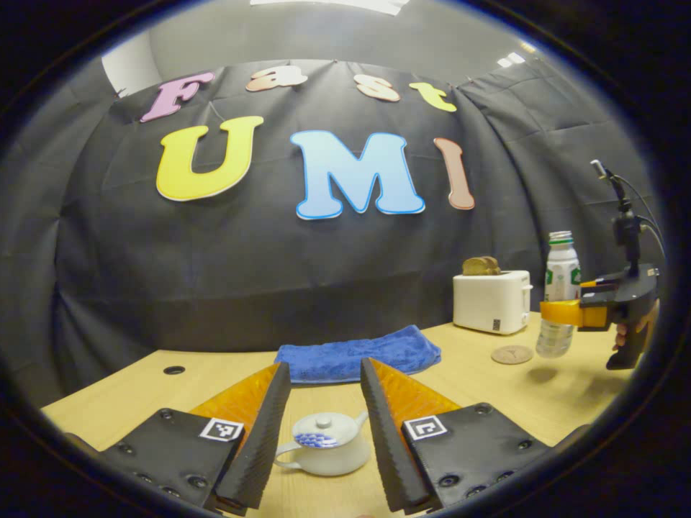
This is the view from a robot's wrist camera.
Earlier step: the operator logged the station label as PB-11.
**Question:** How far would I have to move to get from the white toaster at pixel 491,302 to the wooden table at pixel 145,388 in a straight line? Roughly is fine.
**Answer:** around 0.83 meters

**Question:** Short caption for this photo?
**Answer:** Gripper above a teapot on a table

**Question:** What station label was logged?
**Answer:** The station label logged was PB-11.

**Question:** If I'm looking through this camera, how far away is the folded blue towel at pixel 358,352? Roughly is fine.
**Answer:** around 0.47 meters

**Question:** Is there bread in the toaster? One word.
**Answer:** Yes

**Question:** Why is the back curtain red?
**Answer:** It isn't red; it's black.

